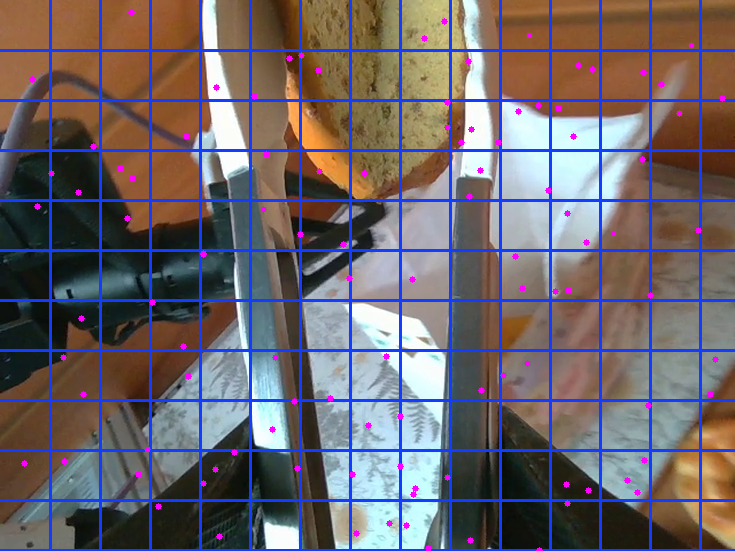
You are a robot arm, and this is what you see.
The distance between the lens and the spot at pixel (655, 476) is 38.2 centimeters.
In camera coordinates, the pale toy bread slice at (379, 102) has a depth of 12.5 centimeters.
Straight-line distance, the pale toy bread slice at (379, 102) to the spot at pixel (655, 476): 41.7 centimeters.
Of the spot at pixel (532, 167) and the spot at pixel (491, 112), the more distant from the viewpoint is the spot at pixel (532, 167).
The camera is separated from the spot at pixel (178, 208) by 68.3 centimeters.
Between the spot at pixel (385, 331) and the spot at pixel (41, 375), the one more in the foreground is the spot at pixel (385, 331).
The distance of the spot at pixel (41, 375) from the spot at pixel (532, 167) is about 72.0 centimeters.
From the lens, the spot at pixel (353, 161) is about 13.0 centimeters away.
